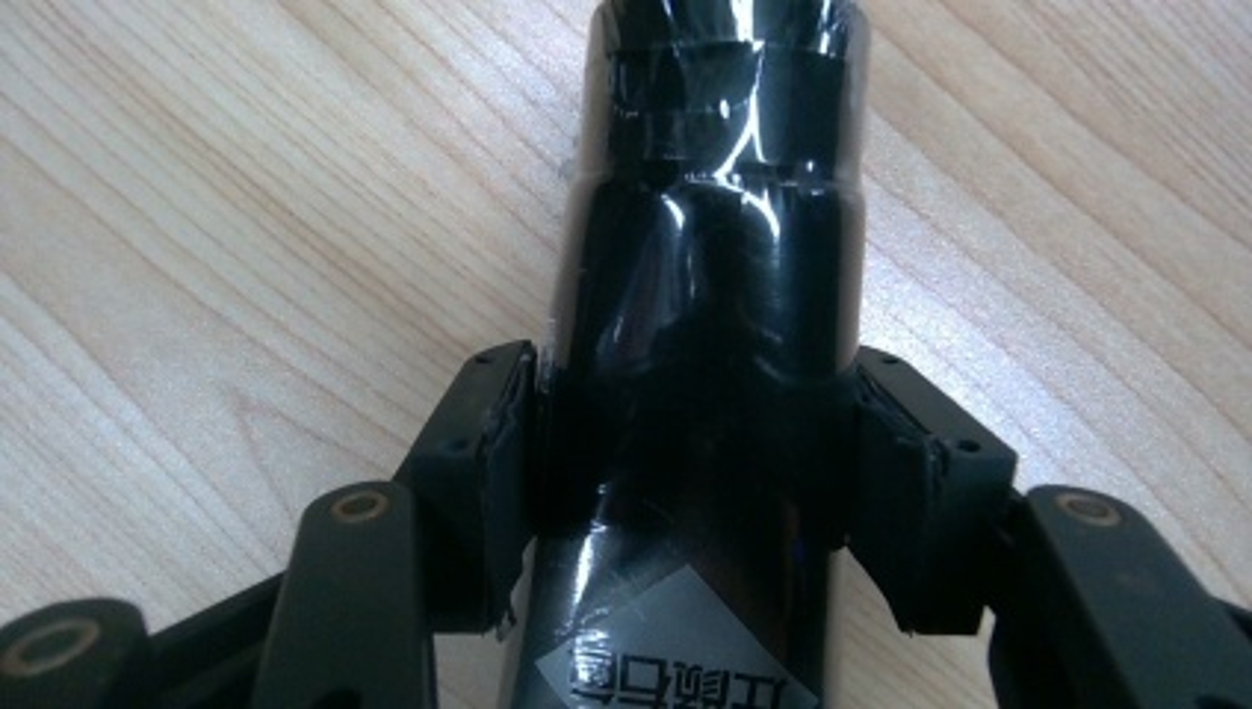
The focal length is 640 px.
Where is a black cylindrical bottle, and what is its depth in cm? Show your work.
Location: (692, 494)
Edges: (554, 339), (848, 372)
Apparent size = √((848 − 554)² + (372 − 339)²) = 296 px
Actual size ≈ 3.6 cm
Distance from the camera = focal length × actual size / apparent size = 640 × 3.6 / 296 = 7.8 cm
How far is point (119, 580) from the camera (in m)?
0.111
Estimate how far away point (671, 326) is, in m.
0.074
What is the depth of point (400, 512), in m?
0.065
